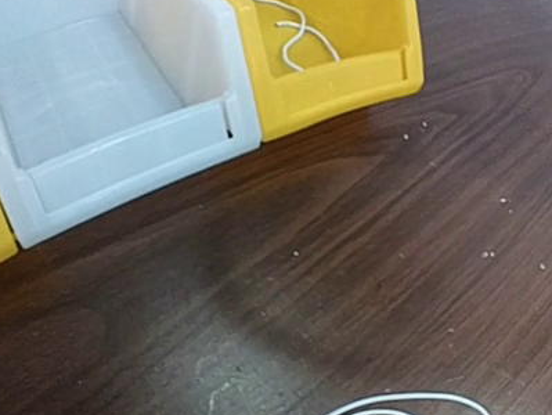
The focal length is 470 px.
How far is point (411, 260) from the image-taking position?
0.235 metres

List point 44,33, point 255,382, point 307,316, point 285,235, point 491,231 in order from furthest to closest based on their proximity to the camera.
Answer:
point 44,33 → point 491,231 → point 285,235 → point 307,316 → point 255,382

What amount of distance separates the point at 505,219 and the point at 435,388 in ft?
0.408

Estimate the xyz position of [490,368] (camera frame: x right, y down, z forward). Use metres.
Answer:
(0.107, 0.081, 0.208)

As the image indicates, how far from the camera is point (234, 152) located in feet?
0.714

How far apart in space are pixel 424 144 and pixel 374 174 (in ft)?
0.162

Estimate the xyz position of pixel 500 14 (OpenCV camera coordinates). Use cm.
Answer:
(23.6, -21.3, 43.3)

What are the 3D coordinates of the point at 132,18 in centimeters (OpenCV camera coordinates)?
(-9.9, -12.7, 28.9)

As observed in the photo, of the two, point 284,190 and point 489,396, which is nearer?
point 489,396

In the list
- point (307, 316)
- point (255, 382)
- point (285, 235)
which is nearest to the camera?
point (255, 382)

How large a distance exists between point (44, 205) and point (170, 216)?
66mm

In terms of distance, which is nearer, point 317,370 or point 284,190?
point 317,370

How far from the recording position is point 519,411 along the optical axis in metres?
0.196

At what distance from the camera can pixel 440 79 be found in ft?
1.092

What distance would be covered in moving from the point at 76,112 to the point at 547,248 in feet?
0.971

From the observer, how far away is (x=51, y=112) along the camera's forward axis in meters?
0.244

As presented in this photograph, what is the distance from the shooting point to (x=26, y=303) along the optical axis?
7.32 inches

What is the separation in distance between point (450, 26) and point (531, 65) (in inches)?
3.53

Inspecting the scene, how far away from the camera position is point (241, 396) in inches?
7.19

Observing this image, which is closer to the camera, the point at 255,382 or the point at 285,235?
the point at 255,382

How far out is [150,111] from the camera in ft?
0.838

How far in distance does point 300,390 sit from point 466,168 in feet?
0.596

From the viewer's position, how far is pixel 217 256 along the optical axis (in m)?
0.217
